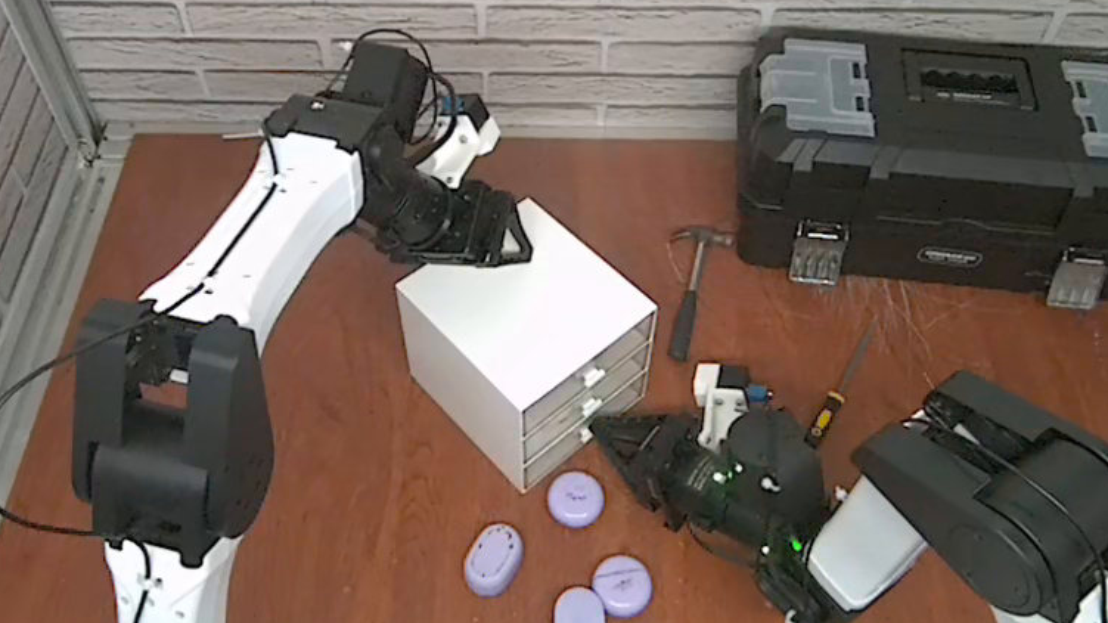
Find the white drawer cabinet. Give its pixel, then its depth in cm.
(533, 356), 87.1 cm
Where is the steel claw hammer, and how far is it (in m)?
(698, 239), 1.120 m
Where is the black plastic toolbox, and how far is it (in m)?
(1057, 173), 0.966 m
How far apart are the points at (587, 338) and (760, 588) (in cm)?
23.5
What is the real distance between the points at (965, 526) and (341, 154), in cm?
42.8
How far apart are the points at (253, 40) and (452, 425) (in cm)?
48.4
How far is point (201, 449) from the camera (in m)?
0.558
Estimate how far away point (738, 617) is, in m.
0.887
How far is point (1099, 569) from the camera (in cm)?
58.4
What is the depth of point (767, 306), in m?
1.080
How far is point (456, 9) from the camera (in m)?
1.140
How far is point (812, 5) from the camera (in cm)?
112.9
